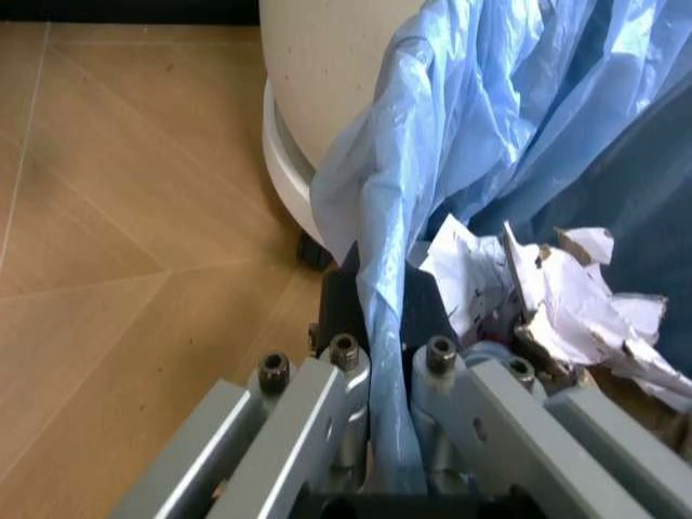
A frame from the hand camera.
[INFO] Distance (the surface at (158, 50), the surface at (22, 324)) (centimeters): 42.0
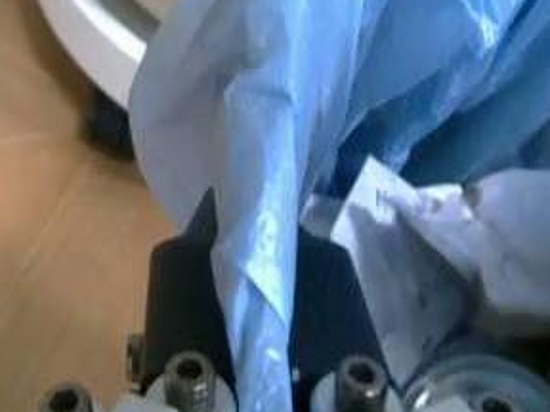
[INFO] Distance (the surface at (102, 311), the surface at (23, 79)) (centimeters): 17.8
